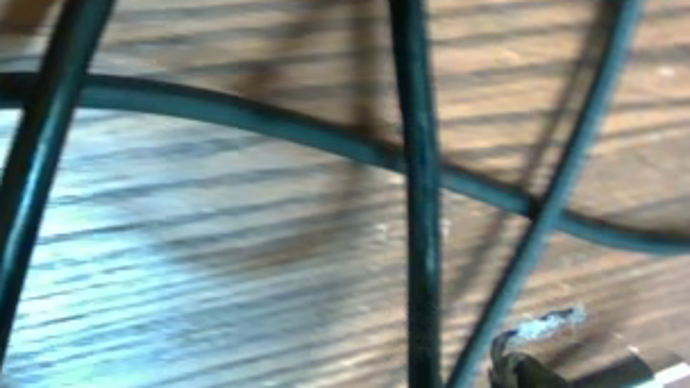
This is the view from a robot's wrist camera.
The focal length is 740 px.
- How far does the surface at x=625, y=370 lie from the point of view of this shot (m)? Reply in plain English.
- About 0.187 m from the camera.
- what is distance between the surface at x=264, y=309 and the surface at x=121, y=203
Give it in m. Reply in plain English.
- The distance is about 0.034 m.
- I'm trying to figure out if the surface at x=602, y=146 or the surface at x=443, y=130 is closer to the camera. Which? Reply in plain English.
- That would be the surface at x=443, y=130.
